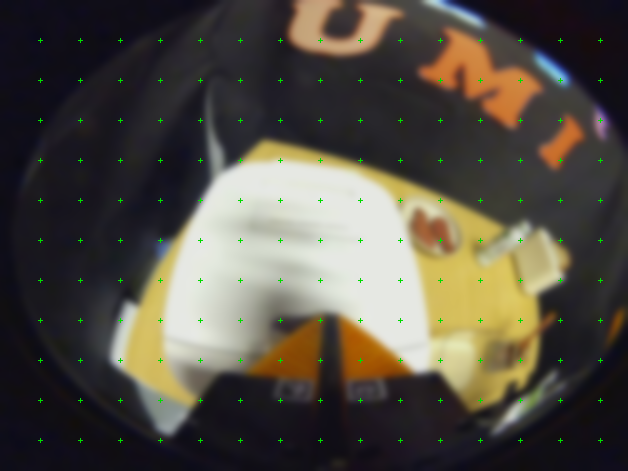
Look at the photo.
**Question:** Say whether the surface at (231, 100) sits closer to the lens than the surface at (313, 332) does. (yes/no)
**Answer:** No.

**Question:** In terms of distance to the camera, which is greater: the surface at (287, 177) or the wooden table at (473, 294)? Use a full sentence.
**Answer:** Looking at the surface at (287, 177) and the wooden table at (473, 294), the one further back is the wooden table at (473, 294).

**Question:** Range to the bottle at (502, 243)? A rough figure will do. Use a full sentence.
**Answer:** The bottle at (502, 243) is at a depth of 37cm.

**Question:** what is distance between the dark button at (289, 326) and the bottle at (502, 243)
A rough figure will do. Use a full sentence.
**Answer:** Going straight from the dark button at (289, 326) to the bottle at (502, 243) covers 55cm.

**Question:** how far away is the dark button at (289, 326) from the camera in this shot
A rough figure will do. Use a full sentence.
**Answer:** The distance from the camera to the dark button at (289, 326) comes out to 14cm.

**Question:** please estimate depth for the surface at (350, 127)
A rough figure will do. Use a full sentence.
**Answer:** From the lens, the surface at (350, 127) is about 52cm away.

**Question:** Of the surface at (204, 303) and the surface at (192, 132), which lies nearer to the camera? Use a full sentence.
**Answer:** From the camera's viewpoint, the closer of the surface at (204, 303) and the surface at (192, 132) is the surface at (204, 303).

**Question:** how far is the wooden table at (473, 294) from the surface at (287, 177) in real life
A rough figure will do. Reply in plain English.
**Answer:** Straight-line distance, the surface at (287, 177) to the wooden table at (473, 294): 52cm.

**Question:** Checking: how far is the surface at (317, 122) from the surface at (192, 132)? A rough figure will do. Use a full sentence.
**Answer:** Going straight from the surface at (317, 122) to the surface at (192, 132) covers 55cm.

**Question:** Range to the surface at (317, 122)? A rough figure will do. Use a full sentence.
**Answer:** The depth of the surface at (317, 122) is 53cm.

